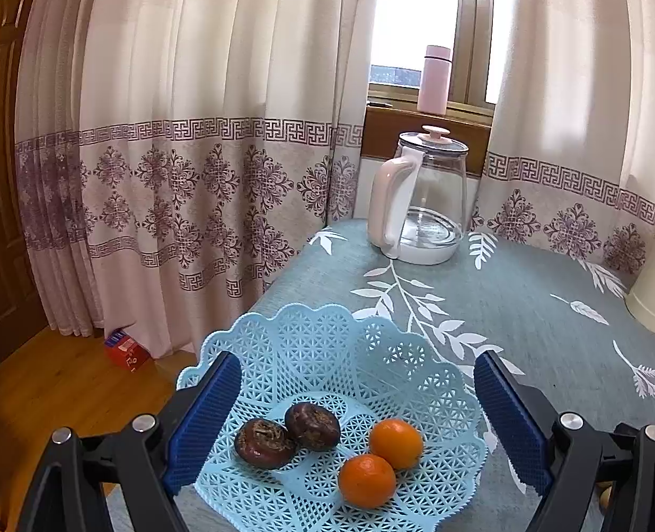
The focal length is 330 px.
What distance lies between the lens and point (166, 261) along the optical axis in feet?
3.171

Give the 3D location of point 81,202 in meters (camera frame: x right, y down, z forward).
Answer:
(-0.967, -0.244, 0.988)

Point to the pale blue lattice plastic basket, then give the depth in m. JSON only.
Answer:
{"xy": [304, 344], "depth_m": 0.288}

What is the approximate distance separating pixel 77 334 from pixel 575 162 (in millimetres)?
1909

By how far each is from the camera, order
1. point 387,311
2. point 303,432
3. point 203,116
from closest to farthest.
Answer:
1. point 303,432
2. point 387,311
3. point 203,116

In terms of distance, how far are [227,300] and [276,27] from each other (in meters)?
0.736

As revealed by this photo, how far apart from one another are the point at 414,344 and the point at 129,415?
1133 mm

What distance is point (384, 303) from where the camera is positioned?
1.295 ft

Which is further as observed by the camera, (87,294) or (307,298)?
(87,294)

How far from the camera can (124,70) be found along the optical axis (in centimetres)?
73.8

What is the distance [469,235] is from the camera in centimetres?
59.2

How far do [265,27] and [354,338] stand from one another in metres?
0.668

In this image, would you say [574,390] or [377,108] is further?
[377,108]

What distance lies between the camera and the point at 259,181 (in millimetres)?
731

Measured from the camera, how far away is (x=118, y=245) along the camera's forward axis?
100.8cm

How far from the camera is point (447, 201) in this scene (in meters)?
0.495

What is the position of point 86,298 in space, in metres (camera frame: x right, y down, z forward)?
(-1.074, 0.140, 1.152)

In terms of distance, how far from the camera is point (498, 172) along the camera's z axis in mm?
554
